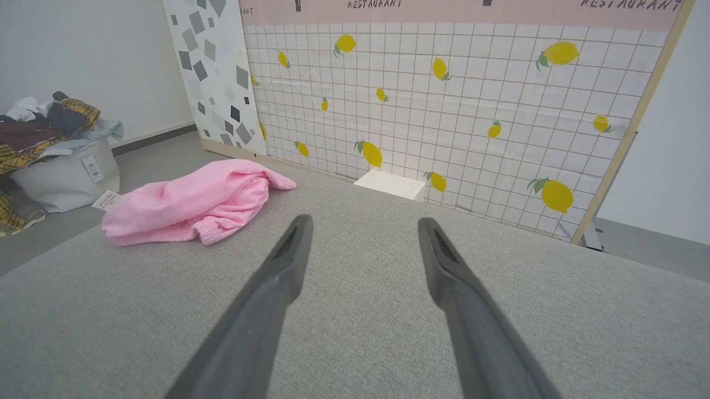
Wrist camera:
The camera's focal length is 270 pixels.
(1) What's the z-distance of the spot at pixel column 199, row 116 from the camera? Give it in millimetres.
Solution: About 1488 millimetres.
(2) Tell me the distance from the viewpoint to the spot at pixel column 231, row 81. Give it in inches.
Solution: About 48.1 inches.
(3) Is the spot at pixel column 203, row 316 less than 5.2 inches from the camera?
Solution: Nope.
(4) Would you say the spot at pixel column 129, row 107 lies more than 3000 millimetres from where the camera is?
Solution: Nope.
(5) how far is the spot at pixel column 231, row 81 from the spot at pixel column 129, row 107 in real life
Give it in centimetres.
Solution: About 87.3 centimetres.
